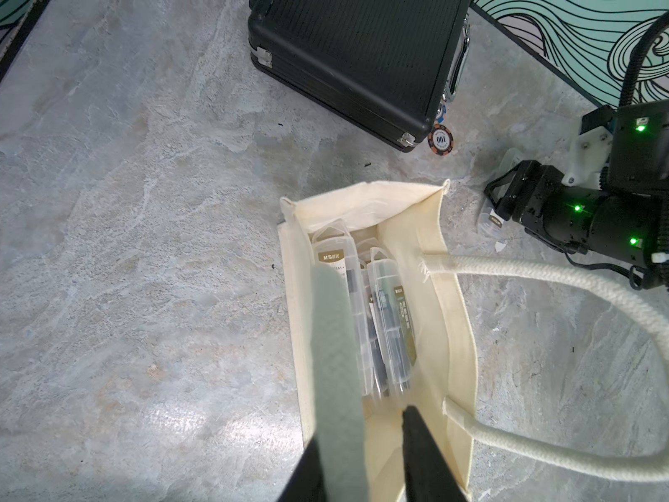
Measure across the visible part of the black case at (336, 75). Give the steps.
True size ≈ 20.3 cm
Opposite edges: (271, 75), (448, 75)
Size in the image = 448 − 271 = 177 px
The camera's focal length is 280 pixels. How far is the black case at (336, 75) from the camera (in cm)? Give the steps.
Depth = focal length × true size / size in the image = 280 × 20.3 / 177 = 32.1 cm
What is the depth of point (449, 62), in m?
0.340
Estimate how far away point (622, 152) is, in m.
0.215
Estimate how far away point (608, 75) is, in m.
0.501
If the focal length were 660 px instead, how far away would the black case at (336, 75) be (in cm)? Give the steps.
Depth = focal length × true size / size in the image = 660 × 20.3 / 177 = 75.7 cm
